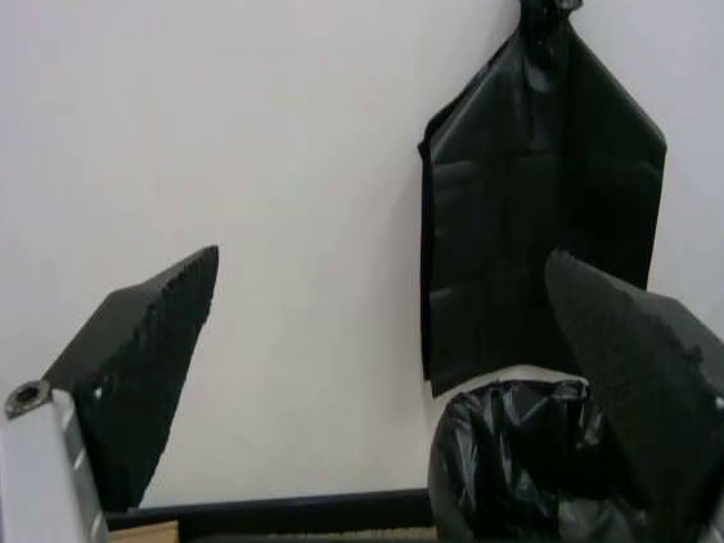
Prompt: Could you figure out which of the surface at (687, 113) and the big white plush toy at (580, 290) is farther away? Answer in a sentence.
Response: This photo doesn't show any big white plush toy.

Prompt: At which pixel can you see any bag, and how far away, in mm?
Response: (521, 474), 449 mm

